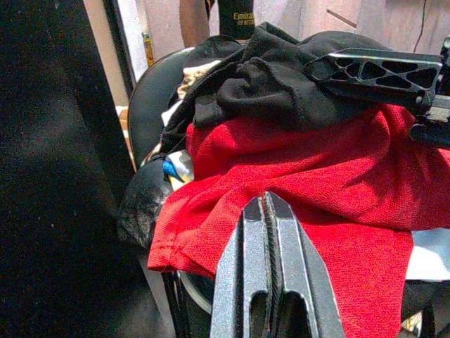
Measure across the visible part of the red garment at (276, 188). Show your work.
Real size ≈ 17.2 cm
Edge pixels: (192, 159), (409, 235)
Apparent size = sqrt((409 - 192)^2 + (235 - 159)^2) = 230 px
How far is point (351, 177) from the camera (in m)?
0.18
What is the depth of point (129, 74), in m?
1.02
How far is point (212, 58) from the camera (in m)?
0.46
